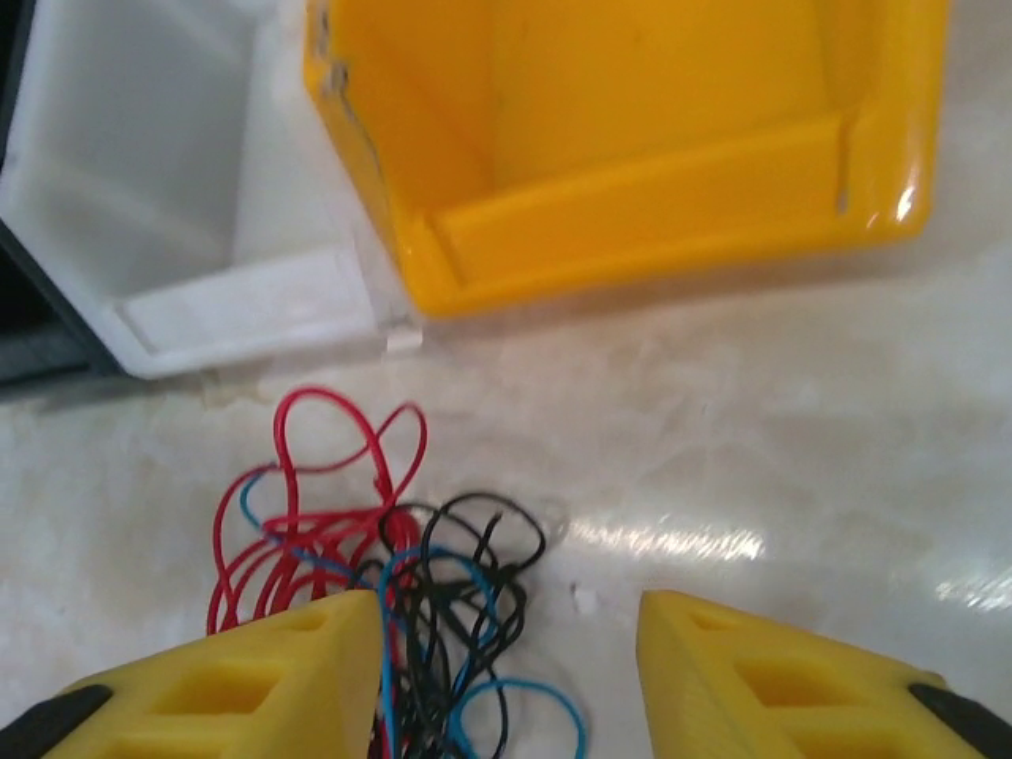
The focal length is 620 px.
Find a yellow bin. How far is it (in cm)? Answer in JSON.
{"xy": [535, 149], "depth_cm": 19.5}
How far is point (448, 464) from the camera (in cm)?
19.2
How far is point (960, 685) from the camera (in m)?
0.13
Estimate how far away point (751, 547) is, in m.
0.15
